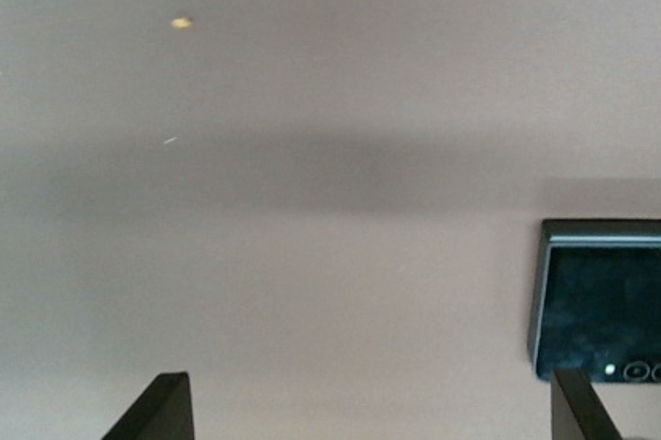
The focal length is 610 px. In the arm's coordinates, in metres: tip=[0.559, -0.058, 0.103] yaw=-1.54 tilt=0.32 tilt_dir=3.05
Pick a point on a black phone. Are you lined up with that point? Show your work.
Black phone: pixel (620, 283)
Going straight down, the gripper lands at: (393, 192)
Gap right in the picture ≈ 0.099 m
Gap up in the picture ≈ -0.038 m
Picture right, in the arm's axes = (cos(yaw), sin(yaw)) = (cos(-1.54), sin(-1.54)) = (0.031, -1.000)
Picture up, in the arm's axes = (-sin(yaw), cos(yaw)) = (1.000, 0.031)
Move = gap right × picture right + gap up × picture up = 0.099 × (0.031, -1.000) + (-0.038) × (1.000, 0.031) = (-0.035, -0.100) m
Goal = tip + move = (0.559, -0.058) + (-0.035, -0.100) = (0.524, -0.158) m
Length of the move = √((-0.035)² + (-0.100)²) = 0.106 m
Lined up (within 0.02 m)? 0.106 ≥ 0.02, so no
